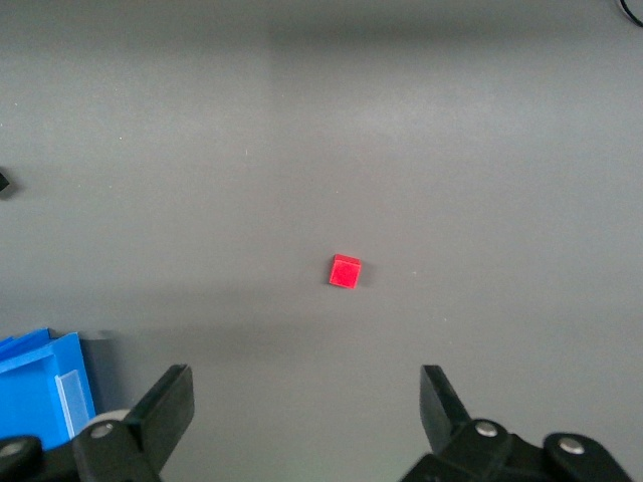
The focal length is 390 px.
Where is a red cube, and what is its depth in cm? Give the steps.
Location: (345, 273)
Endpoints: (341, 286), (349, 257)
Size in the image = sqrt((349 - 341)^2 + (286 - 257)^2) = 30 px
Actual size ≈ 4.2 cm
Distance = focal length * actual size / size in the image = 390 * 4.2 / 30 = 54.6 cm
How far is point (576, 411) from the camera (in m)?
0.598
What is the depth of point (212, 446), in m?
0.619
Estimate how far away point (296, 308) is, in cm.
57.8
